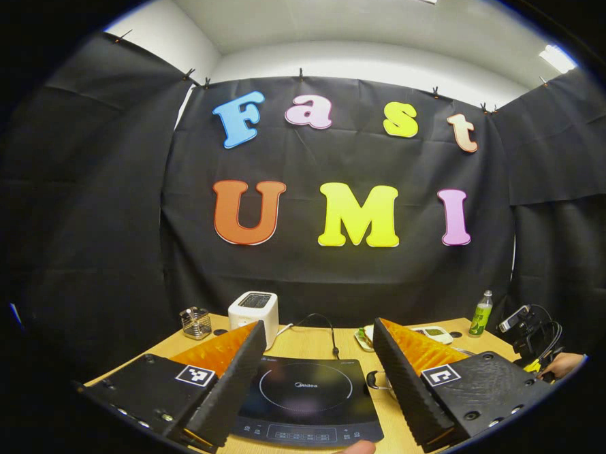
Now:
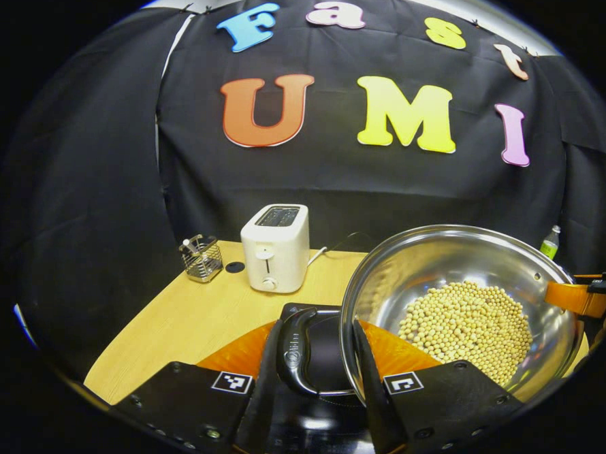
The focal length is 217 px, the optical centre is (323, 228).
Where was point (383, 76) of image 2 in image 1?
[340, 182]
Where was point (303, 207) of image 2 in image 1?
[273, 295]
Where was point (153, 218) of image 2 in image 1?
[153, 286]
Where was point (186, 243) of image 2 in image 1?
[187, 310]
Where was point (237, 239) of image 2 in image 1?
[224, 313]
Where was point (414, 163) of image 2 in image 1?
[364, 258]
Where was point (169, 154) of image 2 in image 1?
[169, 238]
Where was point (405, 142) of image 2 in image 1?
[356, 242]
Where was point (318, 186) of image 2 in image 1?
[286, 278]
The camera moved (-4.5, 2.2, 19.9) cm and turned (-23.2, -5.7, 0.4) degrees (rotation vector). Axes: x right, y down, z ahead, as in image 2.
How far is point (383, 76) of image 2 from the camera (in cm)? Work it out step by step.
In image 1: (340, 182)
Lens distortion: too large to triangulate
Estimated depth ≈ 52.2 cm
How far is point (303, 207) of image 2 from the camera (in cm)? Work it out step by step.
In image 1: (273, 295)
Lens distortion: too large to triangulate
Estimated depth ≈ 53.5 cm
